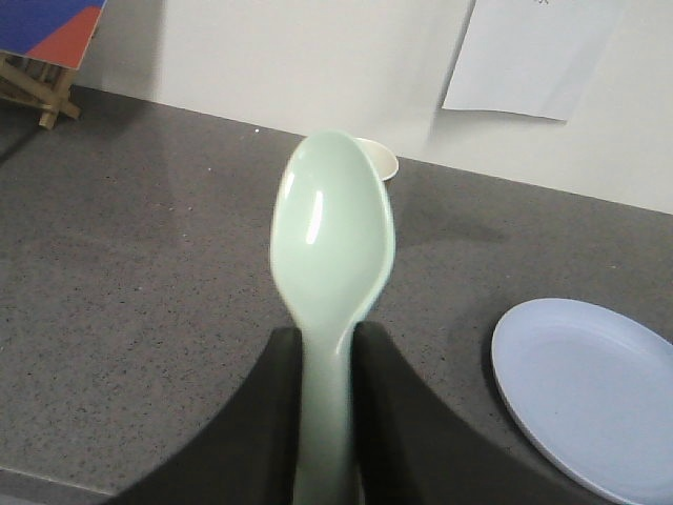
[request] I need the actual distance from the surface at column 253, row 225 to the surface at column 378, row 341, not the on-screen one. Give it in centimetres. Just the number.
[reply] 52.9
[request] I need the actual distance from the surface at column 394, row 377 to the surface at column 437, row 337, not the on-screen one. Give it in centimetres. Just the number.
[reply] 45.5
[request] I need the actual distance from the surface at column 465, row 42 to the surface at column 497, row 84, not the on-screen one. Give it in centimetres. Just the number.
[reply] 8.3
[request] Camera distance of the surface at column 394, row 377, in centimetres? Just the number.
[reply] 9.2
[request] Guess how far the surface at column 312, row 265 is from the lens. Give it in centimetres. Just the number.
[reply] 15.7
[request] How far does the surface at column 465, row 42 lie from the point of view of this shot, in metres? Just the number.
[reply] 0.661
